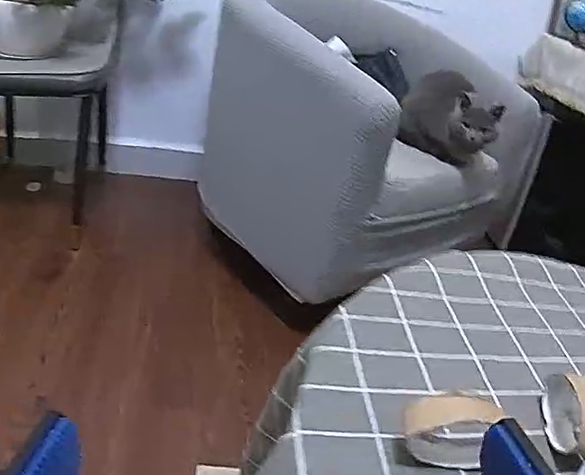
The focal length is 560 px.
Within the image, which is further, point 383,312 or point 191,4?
point 191,4

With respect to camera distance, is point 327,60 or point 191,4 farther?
point 191,4

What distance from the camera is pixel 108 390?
917mm

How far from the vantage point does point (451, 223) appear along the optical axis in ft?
4.040

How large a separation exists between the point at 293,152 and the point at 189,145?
0.767 metres

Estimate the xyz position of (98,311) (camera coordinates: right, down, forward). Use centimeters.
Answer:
(-40.3, 15.1, 110.0)

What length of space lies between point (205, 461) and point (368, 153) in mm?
571

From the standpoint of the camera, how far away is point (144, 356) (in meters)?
1.014

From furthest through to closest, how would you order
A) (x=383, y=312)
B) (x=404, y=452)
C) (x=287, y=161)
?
(x=287, y=161) → (x=383, y=312) → (x=404, y=452)

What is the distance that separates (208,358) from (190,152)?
0.837 metres

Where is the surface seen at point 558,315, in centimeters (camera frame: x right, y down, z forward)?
(20.9, 5.9, 39.8)

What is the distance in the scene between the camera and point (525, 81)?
165.2 cm

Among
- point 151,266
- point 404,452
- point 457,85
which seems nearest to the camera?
point 404,452

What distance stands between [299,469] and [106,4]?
4.596 ft

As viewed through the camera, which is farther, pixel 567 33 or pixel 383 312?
pixel 567 33

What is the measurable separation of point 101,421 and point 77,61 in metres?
0.811

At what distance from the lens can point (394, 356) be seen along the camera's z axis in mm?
320

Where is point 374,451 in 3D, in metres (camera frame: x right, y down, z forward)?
(0.040, 0.102, 0.250)

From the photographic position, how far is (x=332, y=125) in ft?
3.053

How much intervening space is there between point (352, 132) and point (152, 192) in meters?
0.890

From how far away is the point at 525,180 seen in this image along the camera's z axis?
5.170 ft

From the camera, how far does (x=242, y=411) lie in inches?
36.90

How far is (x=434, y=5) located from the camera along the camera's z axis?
1.554 m
